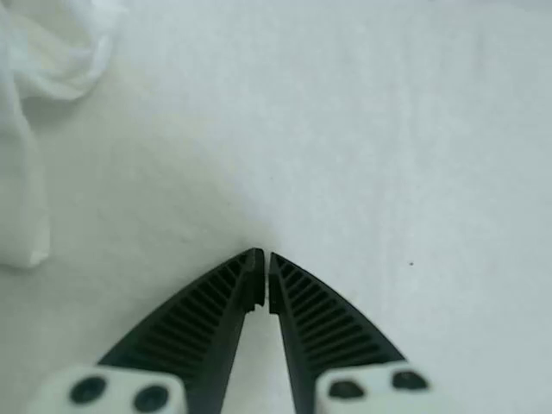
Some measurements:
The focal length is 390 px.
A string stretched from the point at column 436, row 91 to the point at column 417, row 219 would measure 1.6 in.
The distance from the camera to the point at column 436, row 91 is 4.8 in.
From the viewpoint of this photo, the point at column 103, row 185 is 4.6 in away.
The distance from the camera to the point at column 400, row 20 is 4.7 in.
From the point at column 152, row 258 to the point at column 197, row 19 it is 2.8 in.
